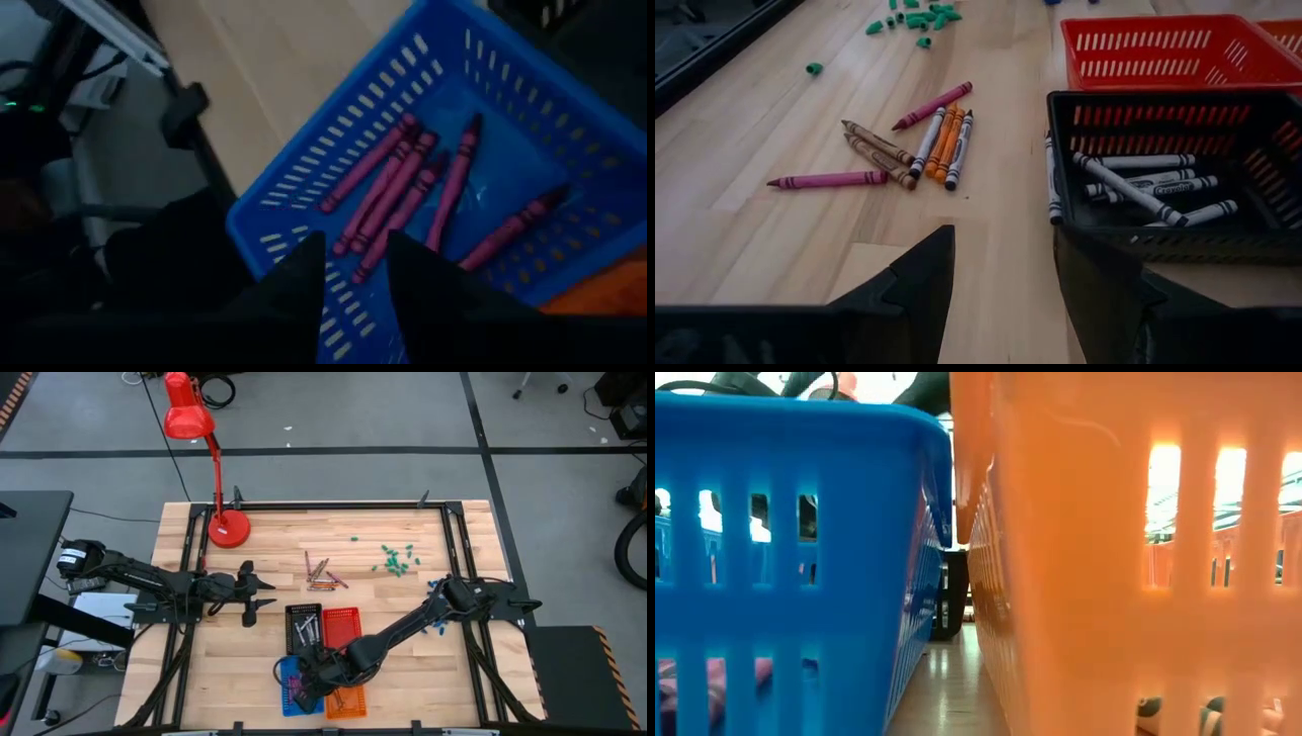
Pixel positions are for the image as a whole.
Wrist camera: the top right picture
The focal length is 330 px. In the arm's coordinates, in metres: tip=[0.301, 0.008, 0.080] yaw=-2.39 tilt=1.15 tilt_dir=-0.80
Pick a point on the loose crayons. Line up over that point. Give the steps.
Loose crayons: pixel (923, 147)
Spot straight below the gripper: (1008, 340)
Error right in the picture ≈ -0.059 m
Error up in the picture ≈ 0.143 m
Picture right, in the arm's axes = (cos(yaw), sin(yaw)) = (cos(-2.39), sin(-2.39)) = (-0.731, -0.683)
Picture up, in the arm's axes = (-sin(yaw), cos(yaw)) = (0.683, -0.731)
Move = error right × picture right + error up × picture up = -0.059 × (-0.731, -0.683) + 0.143 × (0.683, -0.731) = (0.141, -0.064) m
New position = tip + move = (0.301, 0.008) + (0.141, -0.064) = (0.442, -0.056) m
Distance to move = √(0.141² + (-0.064)²) = 0.155 m
Already lined up (within 0.02 m)? 0.155 ≥ 0.02, so no
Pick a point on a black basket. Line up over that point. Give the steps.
Black basket: pixel (1079, 112)
Spot straight below the gripper: (1008, 340)
Error right in the picture ≈ 0.056 m
Error up in the picture ≈ 0.132 m
Picture right, in the arm's axes = (cos(yaw), sin(yaw)) = (cos(-2.39), sin(-2.39)) = (-0.731, -0.683)
Picture up, in the arm's axes = (-sin(yaw), cos(yaw)) = (0.683, -0.731)
Move = error right × picture right + error up × picture up = 0.056 × (-0.731, -0.683) + 0.132 × (0.683, -0.731) = (0.049, -0.135) m
New position = tip + move = (0.301, 0.008) + (0.049, -0.135) = (0.350, -0.127) m
Distance to move = √(0.049² + (-0.135)²) = 0.144 m
Already lined up (within 0.02 m)? 0.144 ≥ 0.02, so no
